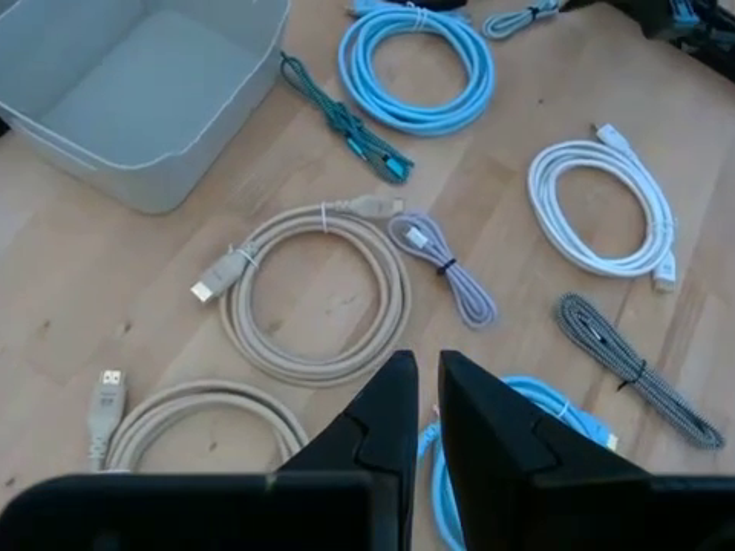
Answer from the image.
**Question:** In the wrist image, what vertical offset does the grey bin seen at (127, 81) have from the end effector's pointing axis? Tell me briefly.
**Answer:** 7.1cm up relative to the gripper axis.

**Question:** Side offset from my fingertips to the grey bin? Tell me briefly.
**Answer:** 21.8cm left.

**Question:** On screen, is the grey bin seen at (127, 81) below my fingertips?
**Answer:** No.

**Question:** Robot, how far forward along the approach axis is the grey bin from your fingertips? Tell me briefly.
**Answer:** 33.9cm more.

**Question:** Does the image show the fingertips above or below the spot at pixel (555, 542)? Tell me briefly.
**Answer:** The fingertips appear above the spot at pixel (555, 542) in the image.

